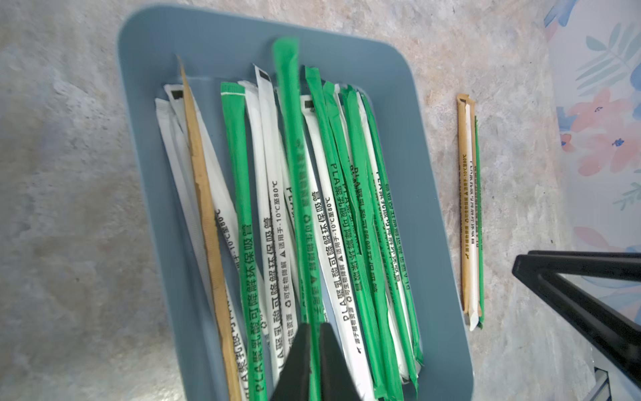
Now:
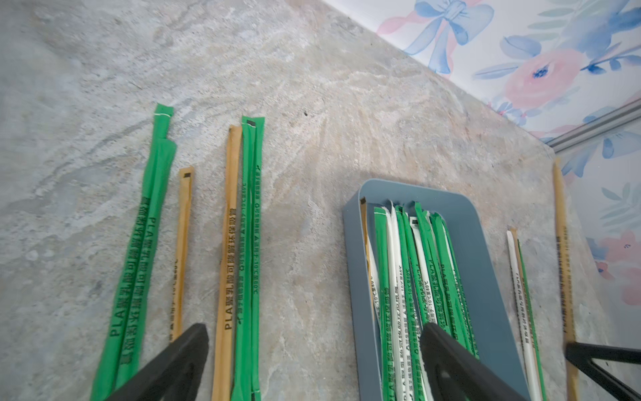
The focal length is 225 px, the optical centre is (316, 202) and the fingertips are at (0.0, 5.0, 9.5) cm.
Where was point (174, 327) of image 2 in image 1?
out of view
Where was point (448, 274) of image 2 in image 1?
[364, 181]
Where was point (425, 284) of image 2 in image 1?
[327, 202]
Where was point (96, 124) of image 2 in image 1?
out of view
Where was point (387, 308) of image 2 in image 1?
[248, 257]
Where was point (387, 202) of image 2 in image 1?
[250, 71]
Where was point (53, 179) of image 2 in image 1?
out of view
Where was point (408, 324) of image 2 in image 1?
[290, 270]
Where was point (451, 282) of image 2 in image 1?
[367, 193]
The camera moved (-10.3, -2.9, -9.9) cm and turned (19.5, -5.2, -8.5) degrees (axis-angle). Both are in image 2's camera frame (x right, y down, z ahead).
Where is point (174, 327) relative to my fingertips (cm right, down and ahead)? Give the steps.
In image 1: out of view, so can't triangulate
Estimated depth ~ 15.5 cm
Right of the camera ~ -9.8 cm
Down from the camera ~ 8.0 cm
From the fingertips = (right, down, depth) - fingertips = (-9.8, 8.0, 15.5) - (0.0, 5.0, 9.5) = (-9.8, 3.0, 6.0) cm
Between the fingers? no
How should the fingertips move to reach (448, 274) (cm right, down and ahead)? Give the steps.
In image 1: (364, 181)
Lens distortion: small
With the camera's turn undone = (364, 181) rotated by (-19.5, 5.2, 8.5) degrees = (385, 269)
Parallax in x = 385 - 448 = -63 px
Pixels from centre = 385 - 316 = 69 px
Depth = (focal length * move right - pixels from centre * move ahead) / parallax = (225 * (-10.3) - 69 * (-9.9)) / (-63) = (-2317.5 - (-683.1)) / (-63) = -1634.4 / (-63) = 25.9 cm
Right of the camera ~ 15.1 cm
Down from the camera ~ 7.8 cm
From the fingertips = (right, down, depth) - fingertips = (15.1, 7.8, 25.9) - (0.0, 5.0, 9.5) = (15.1, 2.8, 16.4) cm
Between the fingers? no
